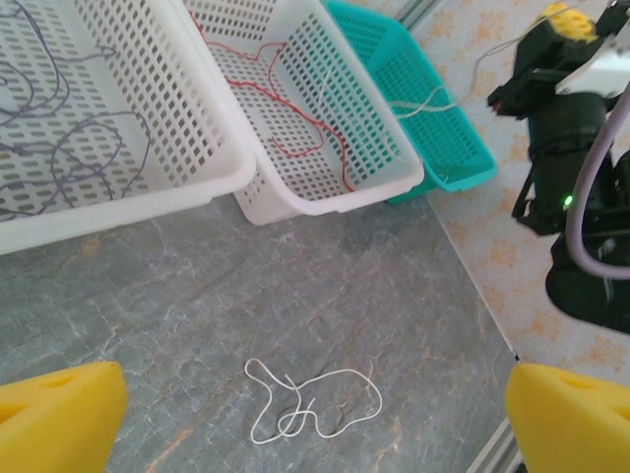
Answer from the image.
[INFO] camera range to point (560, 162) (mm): 308
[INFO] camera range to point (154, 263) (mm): 344
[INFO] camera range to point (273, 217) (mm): 399
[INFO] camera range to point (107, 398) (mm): 87
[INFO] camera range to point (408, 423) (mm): 432
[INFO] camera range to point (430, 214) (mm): 684
